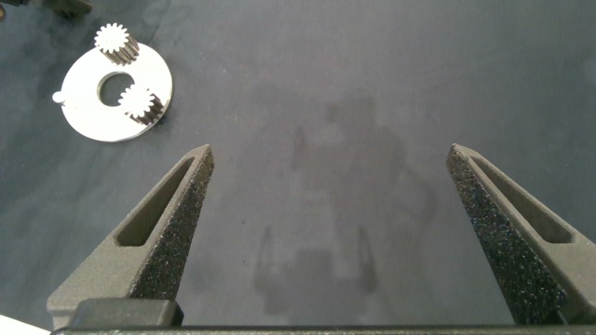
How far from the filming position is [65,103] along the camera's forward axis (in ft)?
1.19

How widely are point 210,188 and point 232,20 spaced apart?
231 mm

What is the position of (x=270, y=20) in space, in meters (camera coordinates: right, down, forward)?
(-0.043, -0.199, 0.407)

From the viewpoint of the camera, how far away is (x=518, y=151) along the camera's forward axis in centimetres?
36.0

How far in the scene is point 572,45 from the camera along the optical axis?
39.2 cm

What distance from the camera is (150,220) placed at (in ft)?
0.29

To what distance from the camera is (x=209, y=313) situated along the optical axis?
0.33 m

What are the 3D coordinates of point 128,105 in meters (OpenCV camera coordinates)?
(-0.199, -0.072, 0.345)

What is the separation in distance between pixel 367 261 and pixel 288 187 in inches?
4.80

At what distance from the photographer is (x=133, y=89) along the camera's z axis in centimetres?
35.0

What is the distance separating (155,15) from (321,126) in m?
0.28

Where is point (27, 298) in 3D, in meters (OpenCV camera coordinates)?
(-0.303, 0.144, 0.332)

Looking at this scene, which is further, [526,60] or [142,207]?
[526,60]

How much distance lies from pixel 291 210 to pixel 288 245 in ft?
0.13

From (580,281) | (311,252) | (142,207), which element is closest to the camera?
(580,281)

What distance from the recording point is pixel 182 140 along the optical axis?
37.0 cm

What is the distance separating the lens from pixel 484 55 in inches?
15.36

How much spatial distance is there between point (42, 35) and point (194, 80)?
22.4cm

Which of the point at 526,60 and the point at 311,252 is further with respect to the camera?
the point at 526,60

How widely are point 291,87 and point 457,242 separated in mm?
268

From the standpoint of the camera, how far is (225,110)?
0.38m

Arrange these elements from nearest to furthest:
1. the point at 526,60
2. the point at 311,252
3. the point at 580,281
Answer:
the point at 580,281
the point at 311,252
the point at 526,60

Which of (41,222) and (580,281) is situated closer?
(580,281)
